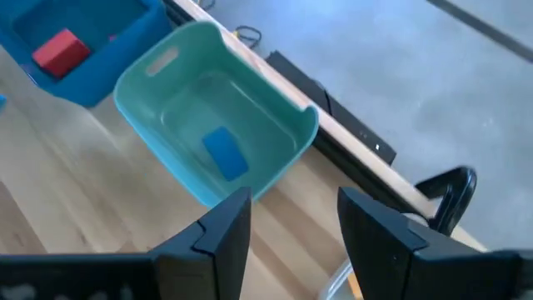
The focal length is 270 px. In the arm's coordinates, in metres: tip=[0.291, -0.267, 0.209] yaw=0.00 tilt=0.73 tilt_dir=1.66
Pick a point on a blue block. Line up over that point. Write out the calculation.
Blue block: at (225, 153)
Where the gripper would land: (294, 234)
Error right in the picture ≈ -0.085 m
Error up in the picture ≈ 0.095 m
Picture right, in the arm's axes = (cos(yaw), sin(yaw)) = (cos(0.00), sin(0.00)) = (1.000, 0.000)
Picture up, in the arm's axes = (-sin(yaw), cos(yaw)) = (0.000, 1.000)
Move = error right × picture right + error up × picture up = -0.085 × (1.000, 0.000) + 0.095 × (0.000, 1.000) = (-0.085, 0.095) m
Target = tip + move = (0.291, -0.267) + (-0.085, 0.095) = (0.206, -0.172) m
Distance to move = √((-0.085)² + 0.095²) = 0.127 m
Lined up to begin with (within 0.02 m)? 0.127 ≥ 0.02, so no
